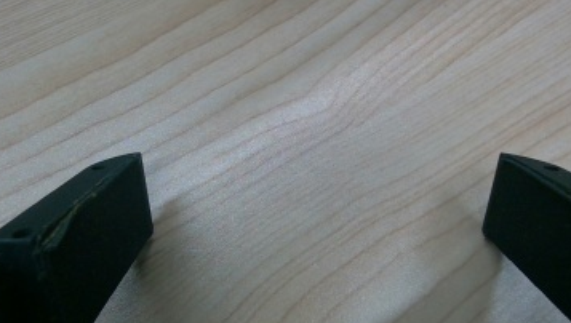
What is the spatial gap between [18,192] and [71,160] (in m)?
0.021

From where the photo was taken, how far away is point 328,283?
0.118 meters

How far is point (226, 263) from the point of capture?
0.121 meters

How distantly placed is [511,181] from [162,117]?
0.120 metres

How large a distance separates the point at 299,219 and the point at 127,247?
0.060 meters

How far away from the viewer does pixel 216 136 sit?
13.7 cm

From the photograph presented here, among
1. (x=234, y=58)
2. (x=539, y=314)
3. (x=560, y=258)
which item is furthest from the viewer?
(x=234, y=58)

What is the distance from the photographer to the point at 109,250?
0.078 m

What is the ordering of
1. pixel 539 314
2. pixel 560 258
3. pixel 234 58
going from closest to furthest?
pixel 560 258 < pixel 539 314 < pixel 234 58

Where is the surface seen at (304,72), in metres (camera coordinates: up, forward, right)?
(0.037, 0.146, 0.008)

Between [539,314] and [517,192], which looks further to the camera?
[539,314]

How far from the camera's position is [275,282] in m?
0.118

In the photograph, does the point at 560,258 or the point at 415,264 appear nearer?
the point at 560,258

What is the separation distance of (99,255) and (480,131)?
13.9 centimetres

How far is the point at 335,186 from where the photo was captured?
131 millimetres

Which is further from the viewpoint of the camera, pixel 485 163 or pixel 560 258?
pixel 485 163

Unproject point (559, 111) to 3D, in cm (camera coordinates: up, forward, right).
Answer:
(2.1, 14.1, 11.3)

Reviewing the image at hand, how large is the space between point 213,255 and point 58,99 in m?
0.091

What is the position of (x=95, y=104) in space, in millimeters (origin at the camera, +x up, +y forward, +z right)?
(23, 141, -77)

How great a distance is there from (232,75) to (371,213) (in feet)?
0.258

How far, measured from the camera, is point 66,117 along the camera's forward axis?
13.9cm

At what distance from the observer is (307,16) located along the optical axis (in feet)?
0.513

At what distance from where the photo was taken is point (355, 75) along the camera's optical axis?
0.480 feet
